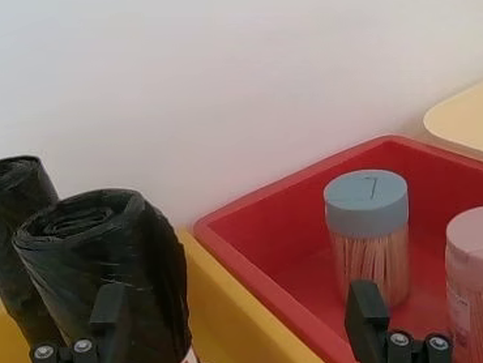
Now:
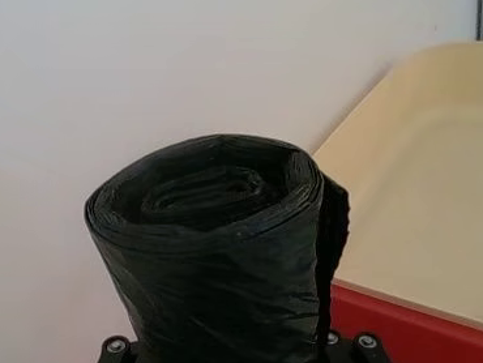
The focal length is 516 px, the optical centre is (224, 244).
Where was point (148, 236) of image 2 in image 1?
on the gripper
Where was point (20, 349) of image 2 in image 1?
[190, 128]
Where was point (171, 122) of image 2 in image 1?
out of view
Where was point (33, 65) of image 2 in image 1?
out of view
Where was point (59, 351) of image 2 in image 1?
[218, 148]
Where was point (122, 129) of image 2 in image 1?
out of view
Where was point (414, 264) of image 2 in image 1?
out of view
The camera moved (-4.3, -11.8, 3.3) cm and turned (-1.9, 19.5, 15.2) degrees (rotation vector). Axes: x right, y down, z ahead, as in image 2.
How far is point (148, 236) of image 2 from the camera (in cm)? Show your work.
Match in image 1: it moves with the camera, so can't triangulate
Depth ~ 9.5 cm
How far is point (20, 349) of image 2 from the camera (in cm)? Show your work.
Match in image 1: (190, 128)
Lens distortion: small
With the camera's turn undone = (190, 128) rotated by (1.9, -19.5, -15.2) degrees = (-33, 137)
Shift in y = 137 - 349 = -212 px
Pixels from centre = 137 - 244 = -107 px
Depth = (focal length * move down - pixels from centre * move ahead) / shift = (516 * (-11.8) - (-107) * 3.3) / (-212) = (-6088.8 - (-353.1)) / (-212) = -5735.7 / (-212) = 27.1 cm
